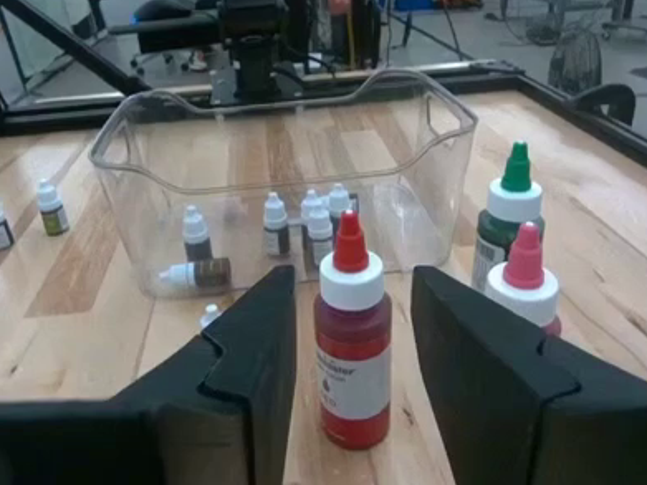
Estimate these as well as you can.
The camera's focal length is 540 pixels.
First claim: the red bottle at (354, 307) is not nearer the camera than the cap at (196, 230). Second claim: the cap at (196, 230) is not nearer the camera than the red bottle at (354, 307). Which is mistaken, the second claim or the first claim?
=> the first claim
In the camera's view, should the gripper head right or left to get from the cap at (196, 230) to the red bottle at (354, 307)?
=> right
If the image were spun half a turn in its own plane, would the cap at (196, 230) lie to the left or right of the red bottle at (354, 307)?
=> right
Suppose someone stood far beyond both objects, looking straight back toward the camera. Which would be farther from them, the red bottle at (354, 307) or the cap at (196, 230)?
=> the red bottle
